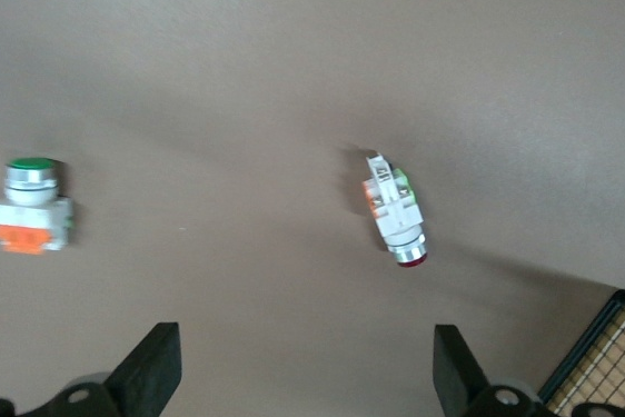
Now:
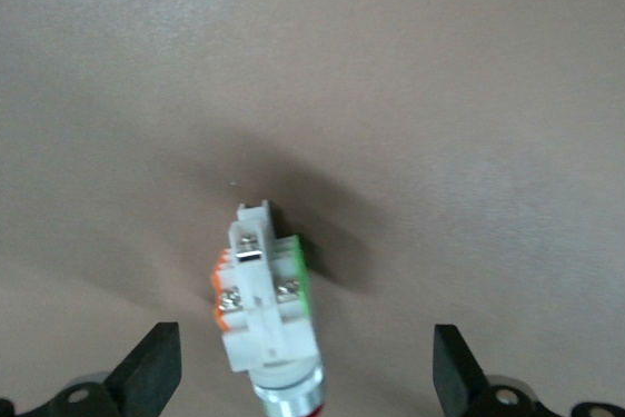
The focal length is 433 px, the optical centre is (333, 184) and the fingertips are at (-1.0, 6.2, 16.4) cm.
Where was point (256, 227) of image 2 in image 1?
[383, 164]
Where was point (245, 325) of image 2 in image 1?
[386, 212]
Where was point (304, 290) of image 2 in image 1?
[412, 191]
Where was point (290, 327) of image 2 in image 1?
[408, 210]
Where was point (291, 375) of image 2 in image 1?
[409, 237]
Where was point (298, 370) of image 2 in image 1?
[412, 234]
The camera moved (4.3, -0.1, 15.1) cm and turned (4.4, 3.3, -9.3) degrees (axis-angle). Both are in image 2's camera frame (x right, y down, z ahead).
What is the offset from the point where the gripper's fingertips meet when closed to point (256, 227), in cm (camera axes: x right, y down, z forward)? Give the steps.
Match in image 1: (383, 164)
Lens distortion: small
Corrected for the turn = (383, 164) rotated by (-4.4, -3.3, 9.3) degrees = (358, 203)
Shift in x = 358 - 256 = 102 px
Pixels from centre = 358 - 333 = 25 px
Depth = (focal length × move right - pixels from centre × move ahead) / shift = (433 × 4.3 - 25 × 15.1) / 102 = (1861.9 - 377.5) / 102 = 1484.4 / 102 = 14.6 cm
Right of the camera = (x - centre x) × depth / focal length = (256 - 333) × 14.6 / 433 = -2.6 cm
Down from the camera = (y - centre y) × depth / focal length = (227 - 184) × 14.6 / 433 = 1.4 cm
From the fingertips = (right, down, depth) - fingertips = (-2.6, 1.4, 14.6) - (-1.0, 6.2, 16.4) = (-1.6, -4.8, -1.8) cm
Would the fingertips close on that exact spot? no
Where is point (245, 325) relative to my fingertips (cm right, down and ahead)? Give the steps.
Match in image 1: (386, 212)
Lens distortion: small
Corrected for the turn = (386, 212) rotated by (-4.4, -3.3, 9.3) degrees = (353, 251)
Shift in x = 353 - 245 = 108 px
Pixels from centre = 353 - 333 = 20 px
Depth = (focal length × move right - pixels from centre × move ahead) / shift = (433 × 4.3 - 20 × 15.1) / 108 = (1861.9 - 302) / 108 = 1559.9 / 108 = 14.4 cm
Right of the camera = (x - centre x) × depth / focal length = (245 - 333) × 14.4 / 433 = -2.9 cm
Down from the camera = (y - centre y) × depth / focal length = (325 - 184) × 14.4 / 433 = 4.7 cm
From the fingertips = (right, down, depth) - fingertips = (-2.9, 4.7, 14.4) - (-1.0, 6.2, 16.4) = (-1.9, -1.5, -2.0) cm
Would the fingertips close on that exact spot? maybe
